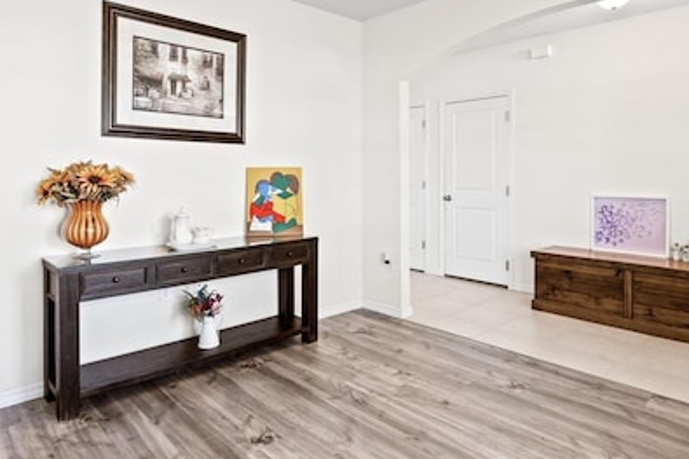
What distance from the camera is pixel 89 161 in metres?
2.87

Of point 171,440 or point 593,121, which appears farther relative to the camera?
point 593,121

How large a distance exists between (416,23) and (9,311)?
351 cm

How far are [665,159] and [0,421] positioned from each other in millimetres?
5060

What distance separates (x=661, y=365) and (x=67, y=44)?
4.29 meters

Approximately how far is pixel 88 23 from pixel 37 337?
187 centimetres

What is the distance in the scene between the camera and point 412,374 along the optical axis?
3107 millimetres

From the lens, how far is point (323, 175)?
421cm

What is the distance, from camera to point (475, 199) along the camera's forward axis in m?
5.39

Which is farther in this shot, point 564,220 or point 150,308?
point 564,220

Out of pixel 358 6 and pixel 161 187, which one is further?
pixel 358 6

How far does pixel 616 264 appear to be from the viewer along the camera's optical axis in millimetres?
3857

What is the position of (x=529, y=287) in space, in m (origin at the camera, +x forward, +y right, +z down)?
(4.98, 1.97, 0.59)

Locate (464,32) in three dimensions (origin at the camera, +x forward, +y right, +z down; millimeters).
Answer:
(3495, 954, -1563)

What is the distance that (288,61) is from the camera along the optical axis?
384 cm

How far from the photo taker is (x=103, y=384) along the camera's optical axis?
2.72 meters

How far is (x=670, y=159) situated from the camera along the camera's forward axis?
3.94 meters

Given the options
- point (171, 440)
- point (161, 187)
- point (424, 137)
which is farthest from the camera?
point (424, 137)

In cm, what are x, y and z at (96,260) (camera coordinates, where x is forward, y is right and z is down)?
(265, -135, 15)

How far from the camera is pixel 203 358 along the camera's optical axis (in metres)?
3.12

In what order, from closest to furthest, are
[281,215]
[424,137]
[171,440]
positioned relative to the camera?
1. [171,440]
2. [281,215]
3. [424,137]

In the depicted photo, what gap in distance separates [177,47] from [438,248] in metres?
3.87

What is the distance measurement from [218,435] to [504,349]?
206 cm
